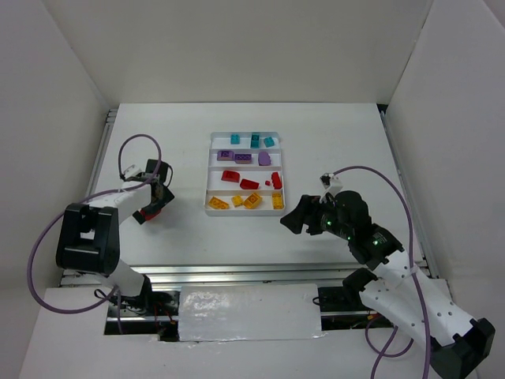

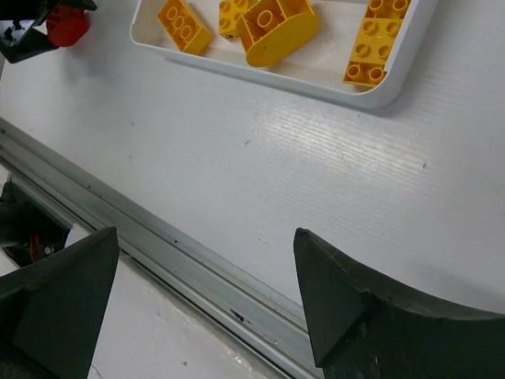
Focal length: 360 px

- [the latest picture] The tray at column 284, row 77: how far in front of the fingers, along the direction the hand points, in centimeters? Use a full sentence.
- The along-axis distance from the fingertips to the tray at column 284, row 77 works out to 16.3 cm.
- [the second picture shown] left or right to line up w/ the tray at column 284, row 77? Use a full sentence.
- The tray at column 284, row 77 lies to the gripper's right.
